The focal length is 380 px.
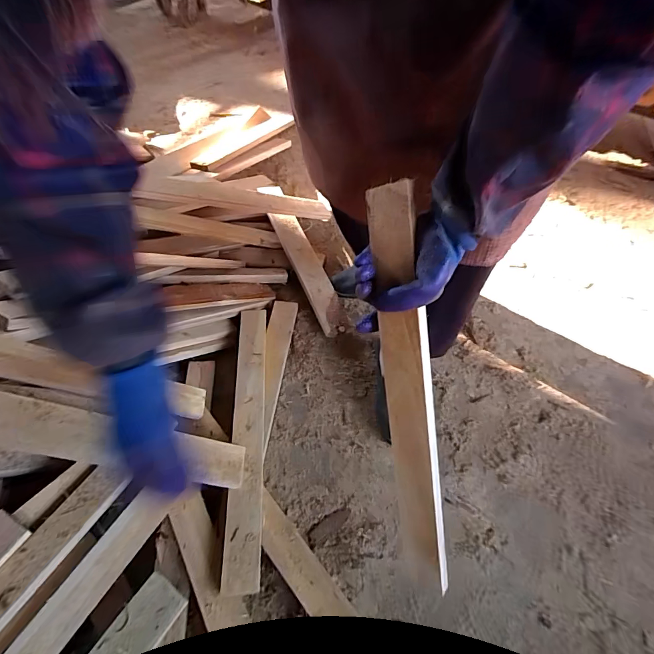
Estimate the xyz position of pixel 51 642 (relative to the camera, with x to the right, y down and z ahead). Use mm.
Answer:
(-355, 408, 487)

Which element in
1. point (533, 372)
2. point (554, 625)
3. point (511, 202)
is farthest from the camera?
point (533, 372)

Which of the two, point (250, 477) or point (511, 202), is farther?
point (250, 477)

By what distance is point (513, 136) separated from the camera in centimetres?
31.6

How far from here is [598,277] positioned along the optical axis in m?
0.927

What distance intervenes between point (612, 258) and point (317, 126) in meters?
0.881

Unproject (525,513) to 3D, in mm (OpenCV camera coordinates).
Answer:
(335, 315, 638)

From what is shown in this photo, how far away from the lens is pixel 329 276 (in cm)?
94.7

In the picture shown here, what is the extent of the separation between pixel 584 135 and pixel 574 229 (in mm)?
878

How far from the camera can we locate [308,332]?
0.866 metres

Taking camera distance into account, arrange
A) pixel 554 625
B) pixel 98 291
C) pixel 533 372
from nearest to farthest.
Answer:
pixel 98 291 → pixel 554 625 → pixel 533 372

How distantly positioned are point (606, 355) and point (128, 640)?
0.976 meters

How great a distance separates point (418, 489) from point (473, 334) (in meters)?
0.454

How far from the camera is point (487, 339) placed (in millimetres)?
832

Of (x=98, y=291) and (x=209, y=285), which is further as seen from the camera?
(x=209, y=285)

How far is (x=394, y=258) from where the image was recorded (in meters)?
0.423

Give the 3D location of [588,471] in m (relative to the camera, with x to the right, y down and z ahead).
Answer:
(0.465, 0.256, 0.670)

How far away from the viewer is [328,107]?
469 millimetres

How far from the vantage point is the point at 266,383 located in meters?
0.751

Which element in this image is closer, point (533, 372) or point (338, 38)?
point (338, 38)

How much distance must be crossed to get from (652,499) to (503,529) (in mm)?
263

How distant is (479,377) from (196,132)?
1367 mm

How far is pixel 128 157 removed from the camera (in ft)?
1.049
